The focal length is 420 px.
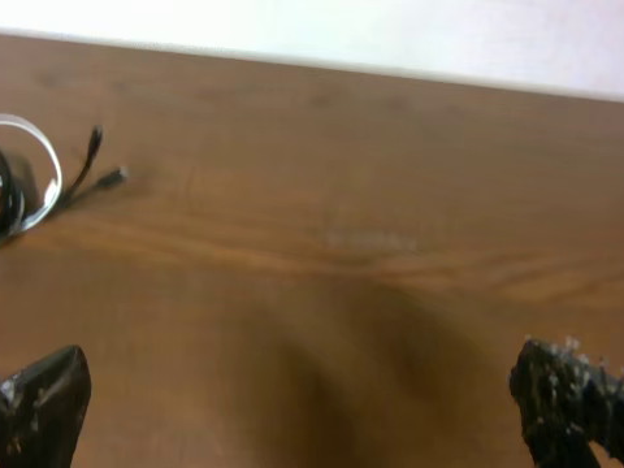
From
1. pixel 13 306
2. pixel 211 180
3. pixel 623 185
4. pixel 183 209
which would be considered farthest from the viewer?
pixel 623 185

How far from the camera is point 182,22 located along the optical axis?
524 millimetres

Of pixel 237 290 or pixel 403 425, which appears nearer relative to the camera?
pixel 403 425

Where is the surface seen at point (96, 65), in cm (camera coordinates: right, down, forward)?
(-26.5, -20.7, 50.4)

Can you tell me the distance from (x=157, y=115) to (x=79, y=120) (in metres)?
0.079

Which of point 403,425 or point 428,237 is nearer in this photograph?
point 403,425

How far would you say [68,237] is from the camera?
329 mm

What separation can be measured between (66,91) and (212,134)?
0.602 feet

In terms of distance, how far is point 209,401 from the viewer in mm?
259

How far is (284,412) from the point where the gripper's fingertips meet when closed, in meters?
0.183

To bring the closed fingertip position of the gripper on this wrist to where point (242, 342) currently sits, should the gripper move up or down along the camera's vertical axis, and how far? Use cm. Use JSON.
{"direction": "down", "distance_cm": 4.0}

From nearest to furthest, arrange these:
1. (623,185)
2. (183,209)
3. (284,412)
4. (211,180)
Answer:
(284,412) < (183,209) < (211,180) < (623,185)

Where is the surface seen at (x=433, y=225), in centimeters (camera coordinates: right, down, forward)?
(10.9, -0.8, 38.3)

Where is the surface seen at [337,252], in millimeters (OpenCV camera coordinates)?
(21, 16, 350)

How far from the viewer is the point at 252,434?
25.0cm

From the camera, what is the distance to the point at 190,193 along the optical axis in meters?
0.376

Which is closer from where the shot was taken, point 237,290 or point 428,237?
point 237,290

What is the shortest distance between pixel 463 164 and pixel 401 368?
25.0cm

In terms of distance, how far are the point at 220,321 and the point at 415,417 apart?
0.143 m

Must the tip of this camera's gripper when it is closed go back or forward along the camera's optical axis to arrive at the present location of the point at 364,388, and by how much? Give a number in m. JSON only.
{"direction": "forward", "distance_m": 0.182}

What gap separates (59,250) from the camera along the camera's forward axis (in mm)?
321

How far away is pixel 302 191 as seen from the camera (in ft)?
1.291

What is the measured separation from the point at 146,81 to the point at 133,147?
0.416 ft

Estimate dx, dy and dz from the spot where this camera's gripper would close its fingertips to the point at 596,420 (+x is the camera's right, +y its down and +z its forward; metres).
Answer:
(0.050, -0.004, -0.025)

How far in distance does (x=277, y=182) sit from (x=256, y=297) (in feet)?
0.419

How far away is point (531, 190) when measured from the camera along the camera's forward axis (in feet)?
1.415

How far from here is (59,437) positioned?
0.084 metres
